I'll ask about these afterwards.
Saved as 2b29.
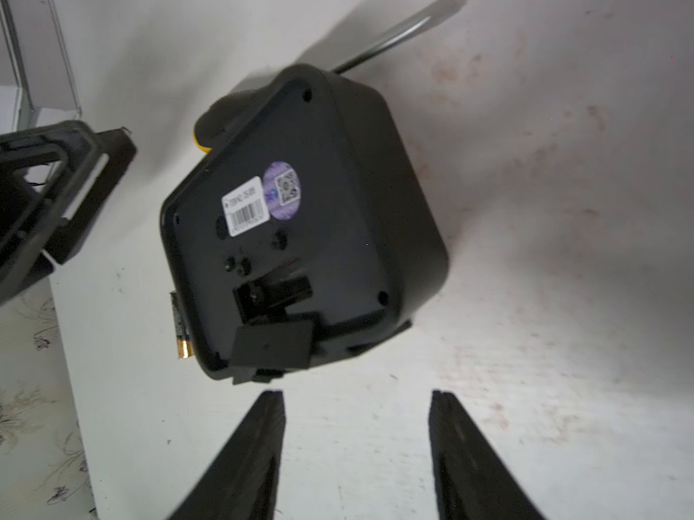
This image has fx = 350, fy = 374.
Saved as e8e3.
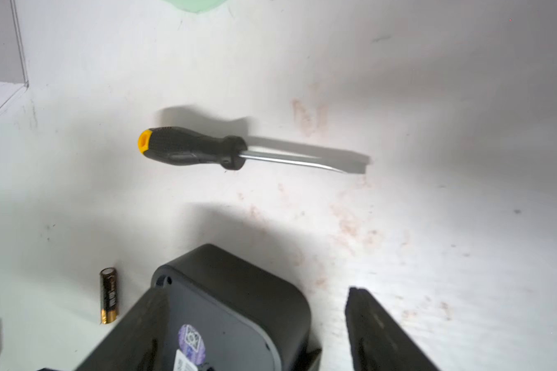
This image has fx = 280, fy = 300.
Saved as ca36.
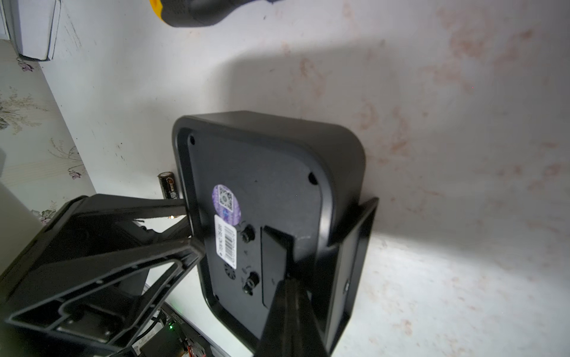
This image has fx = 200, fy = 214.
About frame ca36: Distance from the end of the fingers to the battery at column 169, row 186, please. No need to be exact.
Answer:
17 cm
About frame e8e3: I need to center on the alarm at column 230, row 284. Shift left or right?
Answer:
Left
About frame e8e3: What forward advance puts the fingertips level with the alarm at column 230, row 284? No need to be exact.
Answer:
5 cm
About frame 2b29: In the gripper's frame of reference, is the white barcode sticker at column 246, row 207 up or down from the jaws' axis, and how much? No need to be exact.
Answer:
2 cm up
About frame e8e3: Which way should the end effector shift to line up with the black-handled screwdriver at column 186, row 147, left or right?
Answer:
Left
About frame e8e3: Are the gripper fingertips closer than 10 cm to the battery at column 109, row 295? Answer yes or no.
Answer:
No
